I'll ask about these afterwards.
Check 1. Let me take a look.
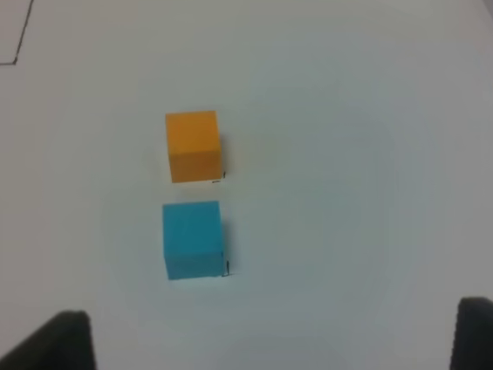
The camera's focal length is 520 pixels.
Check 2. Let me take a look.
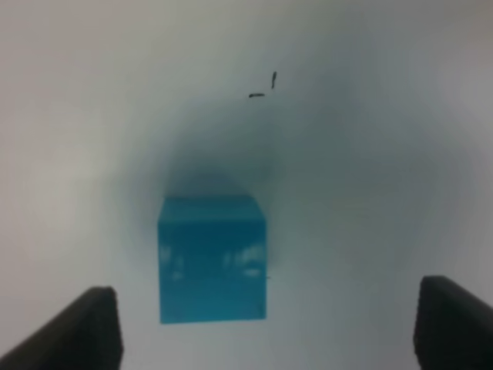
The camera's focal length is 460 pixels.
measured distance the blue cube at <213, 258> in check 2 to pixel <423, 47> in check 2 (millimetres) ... 129
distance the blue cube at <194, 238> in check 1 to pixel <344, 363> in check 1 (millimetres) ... 128
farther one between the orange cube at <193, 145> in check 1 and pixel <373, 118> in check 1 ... pixel <373, 118> in check 1
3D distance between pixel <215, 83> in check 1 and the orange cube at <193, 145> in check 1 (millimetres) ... 117
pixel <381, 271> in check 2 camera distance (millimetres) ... 221
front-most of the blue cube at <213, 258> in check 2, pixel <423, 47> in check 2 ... blue cube at <213, 258> in check 2
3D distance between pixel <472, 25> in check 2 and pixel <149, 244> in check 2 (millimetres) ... 171
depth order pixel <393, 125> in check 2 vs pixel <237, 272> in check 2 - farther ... pixel <393, 125> in check 2
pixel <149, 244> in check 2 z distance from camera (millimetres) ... 207
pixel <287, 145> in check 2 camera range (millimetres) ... 205
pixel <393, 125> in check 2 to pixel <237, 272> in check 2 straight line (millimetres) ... 98
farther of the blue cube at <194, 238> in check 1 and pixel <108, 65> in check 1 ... pixel <108, 65> in check 1
